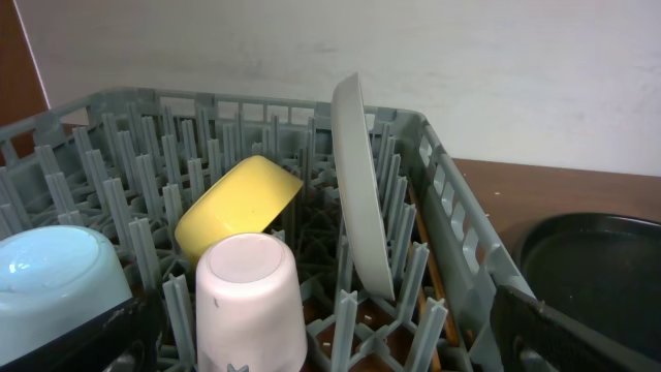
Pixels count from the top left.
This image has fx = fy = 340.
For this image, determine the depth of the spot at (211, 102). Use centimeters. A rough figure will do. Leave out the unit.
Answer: 52
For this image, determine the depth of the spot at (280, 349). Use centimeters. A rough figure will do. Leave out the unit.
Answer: 20
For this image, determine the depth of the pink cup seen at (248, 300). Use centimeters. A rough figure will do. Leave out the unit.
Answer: 18
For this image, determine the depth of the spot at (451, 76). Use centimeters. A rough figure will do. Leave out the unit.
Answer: 56
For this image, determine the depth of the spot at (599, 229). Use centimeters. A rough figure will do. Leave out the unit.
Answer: 43
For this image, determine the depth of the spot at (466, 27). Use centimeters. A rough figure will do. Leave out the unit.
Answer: 52
